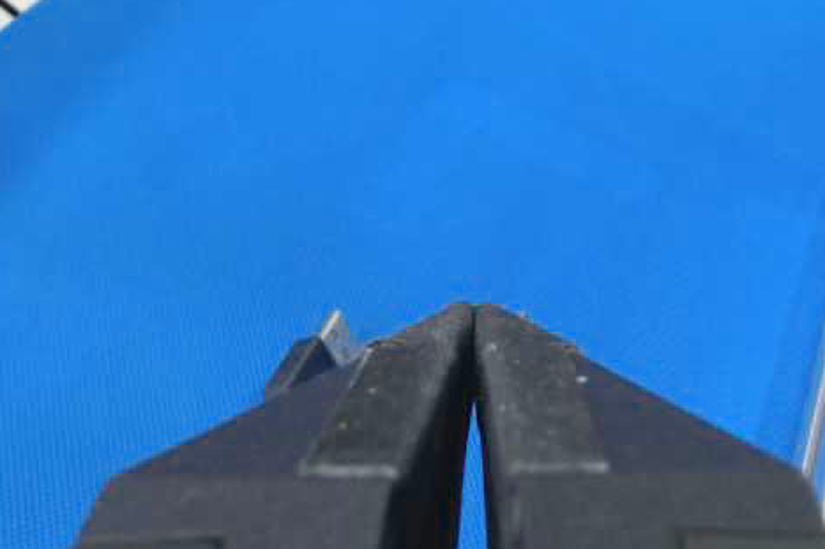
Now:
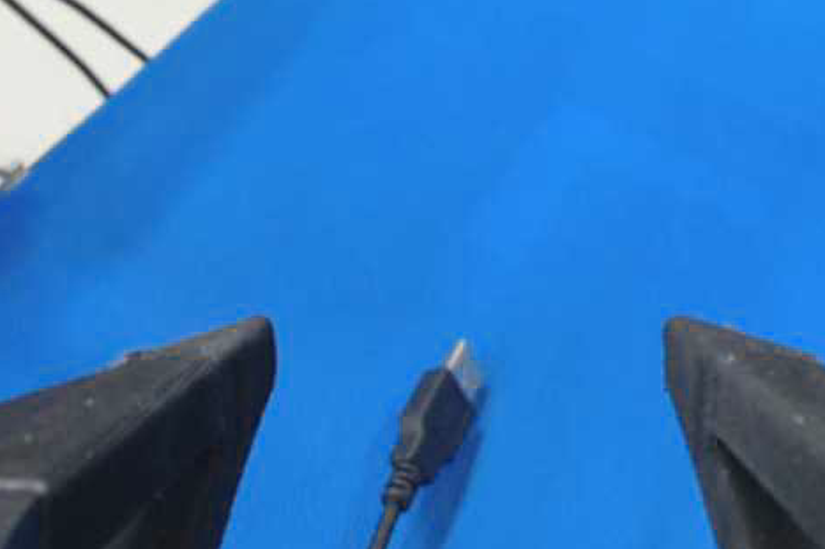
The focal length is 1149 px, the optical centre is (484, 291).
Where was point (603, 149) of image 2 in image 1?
[494, 124]
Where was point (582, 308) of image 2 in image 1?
[462, 283]
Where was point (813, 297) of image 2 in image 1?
[699, 280]
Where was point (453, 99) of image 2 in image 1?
[341, 68]
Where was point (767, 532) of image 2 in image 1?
on the gripper
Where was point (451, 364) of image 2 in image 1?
[324, 335]
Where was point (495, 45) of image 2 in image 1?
[388, 15]
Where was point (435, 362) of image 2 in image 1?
[308, 333]
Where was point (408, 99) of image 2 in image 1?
[295, 66]
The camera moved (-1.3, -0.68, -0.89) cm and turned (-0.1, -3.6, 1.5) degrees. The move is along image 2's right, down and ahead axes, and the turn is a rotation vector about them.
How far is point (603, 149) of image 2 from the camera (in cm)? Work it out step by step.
Same point in image 1: (494, 124)
Lens distortion: small
Without the rotation = (494, 124) rotated by (0.1, 3.6, -1.5) degrees = (562, 120)
Disparity in x = 562 - 603 = -41 px
Pixels from centre = 562 - 484 = 78 px
Depth = (focal length * move right - pixels from centre * move ahead) / disparity = (1149 * (-1.3) - 78 * (-0.89)) / (-41) = (-1493.7 - (-69.42)) / (-41) = -1424.28 / (-41) = 34.7 cm
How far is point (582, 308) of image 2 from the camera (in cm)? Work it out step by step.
Same point in image 1: (462, 283)
Lens distortion: small
Without the rotation = (462, 283) rotated by (0.1, 3.6, -1.5) degrees = (534, 281)
Disparity in x = 534 - 582 = -48 px
Pixels from centre = 534 - 484 = 50 px
Depth = (focal length * move right - pixels from centre * move ahead) / disparity = (1149 * (-1.3) - 50 * (-0.89)) / (-48) = (-1493.7 - (-44.5)) / (-48) = -1449.2 / (-48) = 30.2 cm
